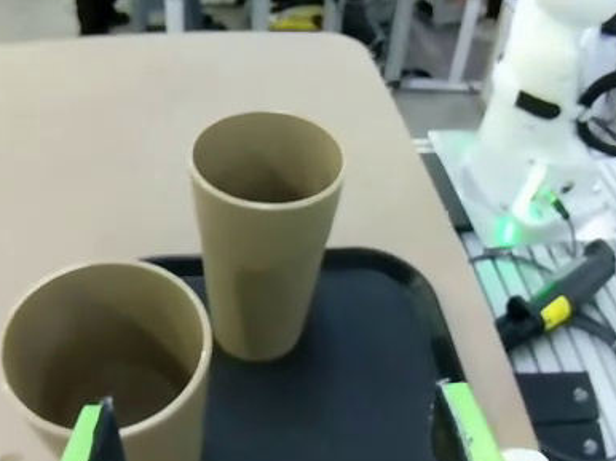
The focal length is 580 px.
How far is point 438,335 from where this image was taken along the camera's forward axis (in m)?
0.418

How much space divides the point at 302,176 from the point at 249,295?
7.9 cm

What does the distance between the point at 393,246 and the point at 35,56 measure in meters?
0.514

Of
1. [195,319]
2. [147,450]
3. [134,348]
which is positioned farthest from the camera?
[134,348]

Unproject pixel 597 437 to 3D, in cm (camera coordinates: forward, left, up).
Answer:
(51.8, -29.8, -20.9)

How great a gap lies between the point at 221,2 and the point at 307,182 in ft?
8.914

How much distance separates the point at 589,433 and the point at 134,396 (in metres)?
0.457

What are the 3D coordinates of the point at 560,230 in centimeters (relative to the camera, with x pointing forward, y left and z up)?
(71.8, -33.3, -0.2)

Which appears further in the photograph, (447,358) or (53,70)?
(53,70)

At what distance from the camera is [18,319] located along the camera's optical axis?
219mm

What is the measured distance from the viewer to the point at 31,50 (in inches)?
26.85

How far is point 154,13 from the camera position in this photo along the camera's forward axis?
2.148m

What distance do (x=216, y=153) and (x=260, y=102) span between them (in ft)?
1.033

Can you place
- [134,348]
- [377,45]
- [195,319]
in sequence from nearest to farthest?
[195,319]
[134,348]
[377,45]

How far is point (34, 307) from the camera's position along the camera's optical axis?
0.227m

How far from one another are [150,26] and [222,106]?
1802 mm

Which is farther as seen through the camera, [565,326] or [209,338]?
[565,326]

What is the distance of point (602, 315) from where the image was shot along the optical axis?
642 millimetres

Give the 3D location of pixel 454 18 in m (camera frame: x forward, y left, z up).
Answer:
(2.940, -0.806, 1.127)

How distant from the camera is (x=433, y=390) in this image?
39.5 cm

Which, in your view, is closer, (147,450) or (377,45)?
(147,450)

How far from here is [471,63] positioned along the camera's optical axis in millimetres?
2603

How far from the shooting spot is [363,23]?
90.53 inches
